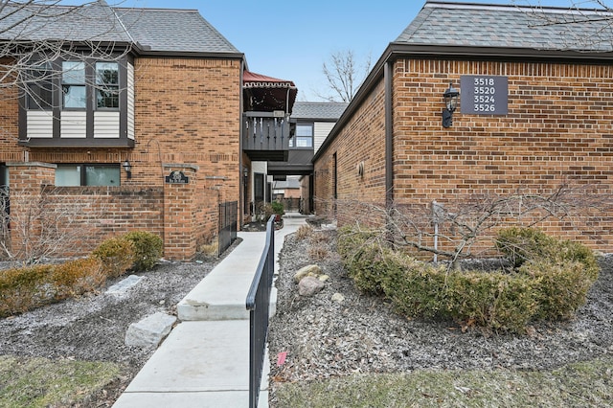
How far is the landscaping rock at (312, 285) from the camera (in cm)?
413.7
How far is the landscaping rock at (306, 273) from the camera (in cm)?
471.5
